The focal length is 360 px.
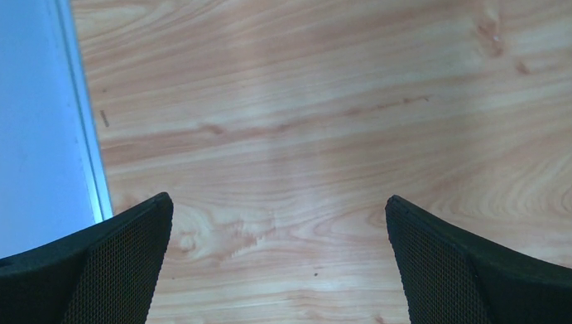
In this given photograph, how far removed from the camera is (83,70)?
0.315 metres

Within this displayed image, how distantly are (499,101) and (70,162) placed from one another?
0.389m

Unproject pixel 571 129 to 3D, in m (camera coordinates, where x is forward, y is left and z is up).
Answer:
(0.238, -0.189, 0.021)

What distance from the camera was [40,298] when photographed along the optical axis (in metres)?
0.069

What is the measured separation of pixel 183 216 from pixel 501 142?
251 millimetres

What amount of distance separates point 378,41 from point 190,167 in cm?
17.8

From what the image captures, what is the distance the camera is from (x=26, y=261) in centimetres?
7.6

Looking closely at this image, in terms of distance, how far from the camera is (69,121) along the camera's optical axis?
369 millimetres

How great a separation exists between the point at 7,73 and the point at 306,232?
299mm

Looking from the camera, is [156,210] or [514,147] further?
[514,147]

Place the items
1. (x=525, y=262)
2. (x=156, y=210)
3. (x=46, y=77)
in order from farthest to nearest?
(x=46, y=77) → (x=156, y=210) → (x=525, y=262)

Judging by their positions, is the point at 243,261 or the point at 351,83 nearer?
the point at 351,83

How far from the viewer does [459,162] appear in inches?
10.03

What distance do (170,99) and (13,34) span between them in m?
0.172

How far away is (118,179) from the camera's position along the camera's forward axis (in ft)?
1.033

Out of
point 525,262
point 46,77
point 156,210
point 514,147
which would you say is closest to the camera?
point 525,262

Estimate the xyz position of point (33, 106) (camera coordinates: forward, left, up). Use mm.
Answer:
(332, 241, 53)

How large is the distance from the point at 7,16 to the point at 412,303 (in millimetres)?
401

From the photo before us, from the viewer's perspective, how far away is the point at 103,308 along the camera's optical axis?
93mm

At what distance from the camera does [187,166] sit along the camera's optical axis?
0.982ft

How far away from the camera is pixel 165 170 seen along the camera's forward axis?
0.998 feet

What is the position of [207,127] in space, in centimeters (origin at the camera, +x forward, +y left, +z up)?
(29.2, 6.5, 2.9)

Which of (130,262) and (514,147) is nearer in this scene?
(130,262)
